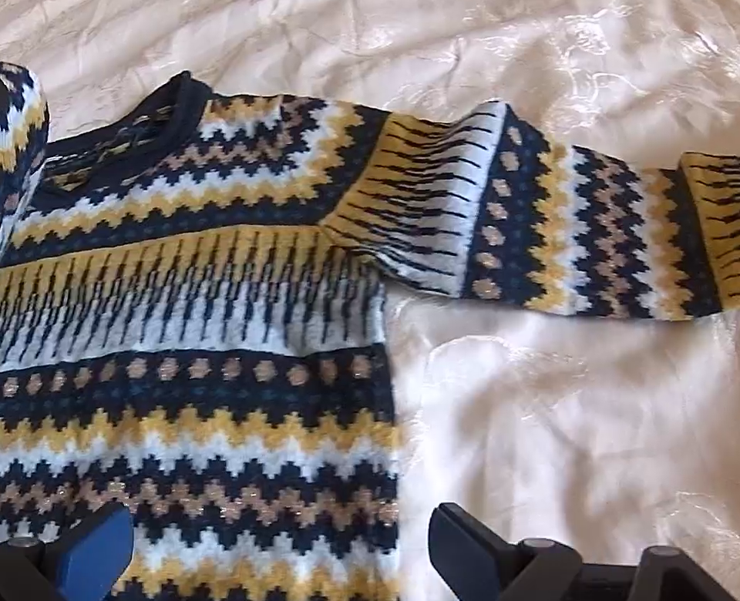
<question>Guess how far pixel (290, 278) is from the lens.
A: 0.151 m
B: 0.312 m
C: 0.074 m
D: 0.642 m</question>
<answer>B</answer>
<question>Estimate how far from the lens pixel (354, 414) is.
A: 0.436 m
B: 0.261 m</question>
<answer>B</answer>
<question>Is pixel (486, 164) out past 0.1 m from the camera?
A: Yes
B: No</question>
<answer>A</answer>
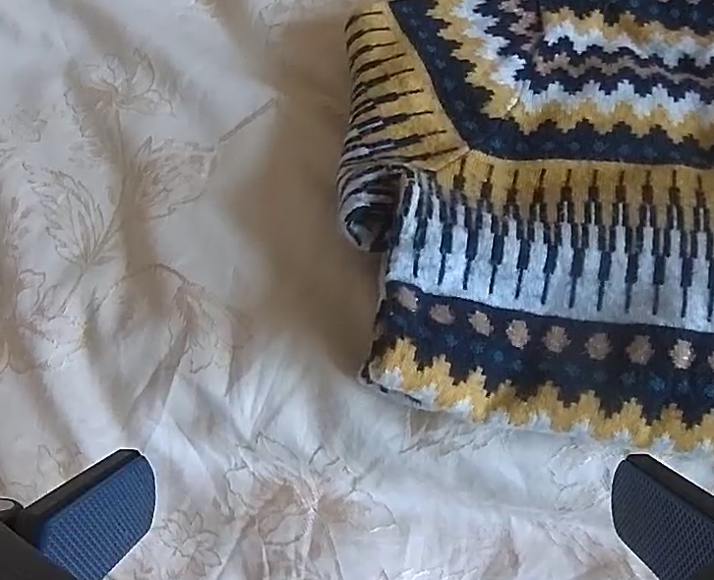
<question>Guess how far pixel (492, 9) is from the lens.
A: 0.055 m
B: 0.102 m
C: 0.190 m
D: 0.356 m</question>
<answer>D</answer>
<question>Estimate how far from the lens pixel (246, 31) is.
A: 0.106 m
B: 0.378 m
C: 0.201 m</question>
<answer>B</answer>
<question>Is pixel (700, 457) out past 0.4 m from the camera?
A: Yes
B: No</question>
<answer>B</answer>
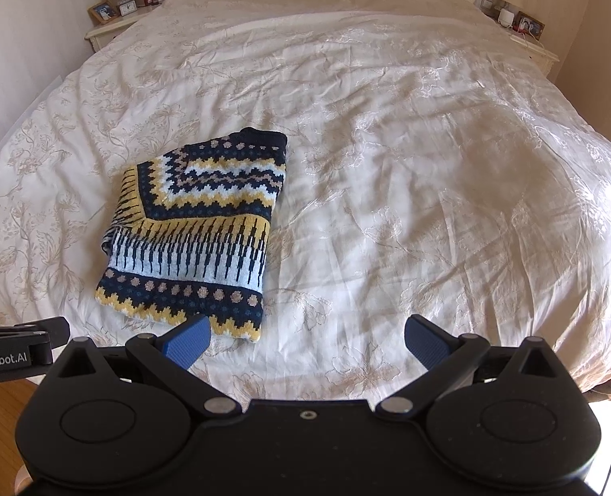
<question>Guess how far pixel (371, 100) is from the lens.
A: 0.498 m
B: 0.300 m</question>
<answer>A</answer>
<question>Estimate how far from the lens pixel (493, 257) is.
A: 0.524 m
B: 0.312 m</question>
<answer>B</answer>
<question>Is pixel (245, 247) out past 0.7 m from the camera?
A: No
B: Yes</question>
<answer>A</answer>
